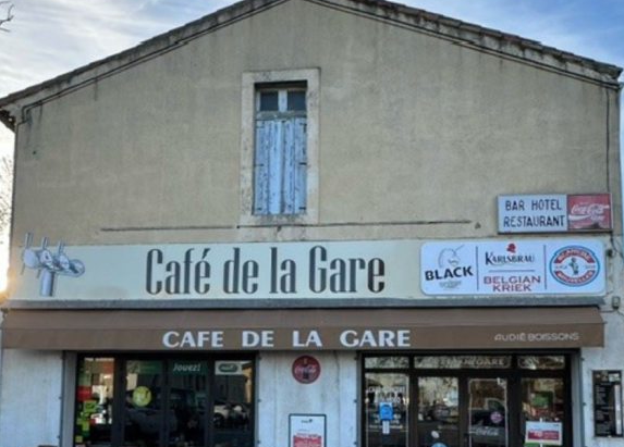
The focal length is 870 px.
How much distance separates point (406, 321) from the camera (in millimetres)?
14574

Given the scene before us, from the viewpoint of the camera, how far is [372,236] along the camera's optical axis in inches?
600

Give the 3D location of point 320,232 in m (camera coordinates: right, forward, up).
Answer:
(0.15, 15.43, -0.16)

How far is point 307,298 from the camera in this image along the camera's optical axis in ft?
49.8

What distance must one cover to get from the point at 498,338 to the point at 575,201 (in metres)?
2.75

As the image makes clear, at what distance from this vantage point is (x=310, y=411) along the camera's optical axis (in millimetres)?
15045

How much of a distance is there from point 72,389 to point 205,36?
7.13 metres

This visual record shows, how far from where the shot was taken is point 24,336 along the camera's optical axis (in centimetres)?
1543

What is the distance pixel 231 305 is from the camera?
15338 millimetres

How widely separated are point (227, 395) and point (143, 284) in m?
2.55

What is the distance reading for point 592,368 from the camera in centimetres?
1441

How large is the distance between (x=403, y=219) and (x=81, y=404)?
6.99 m

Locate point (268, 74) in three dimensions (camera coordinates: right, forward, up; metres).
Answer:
(-0.81, 16.12, 2.77)

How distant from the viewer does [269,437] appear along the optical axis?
49.6 ft

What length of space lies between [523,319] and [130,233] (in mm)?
7230

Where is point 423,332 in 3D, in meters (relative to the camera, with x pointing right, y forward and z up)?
(1.84, 14.36, -1.80)

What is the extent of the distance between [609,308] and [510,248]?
6.20ft

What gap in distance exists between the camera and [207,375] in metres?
15.9
